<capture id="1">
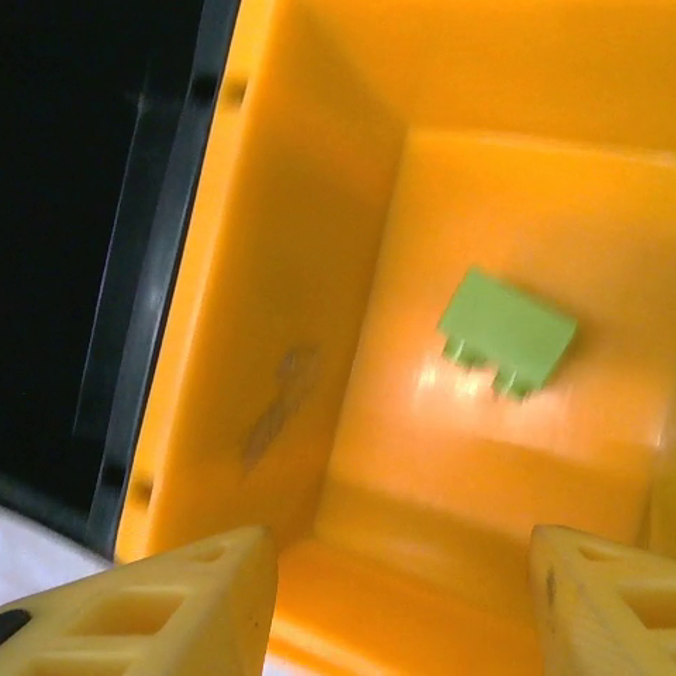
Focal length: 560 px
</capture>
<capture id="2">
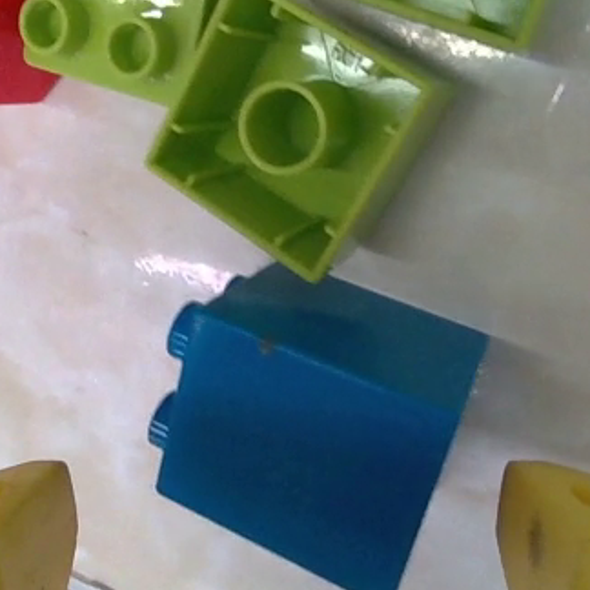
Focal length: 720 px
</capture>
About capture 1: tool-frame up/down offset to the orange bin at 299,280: Up 2.3 cm
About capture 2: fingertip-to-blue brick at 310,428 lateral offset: Right 0.3 cm
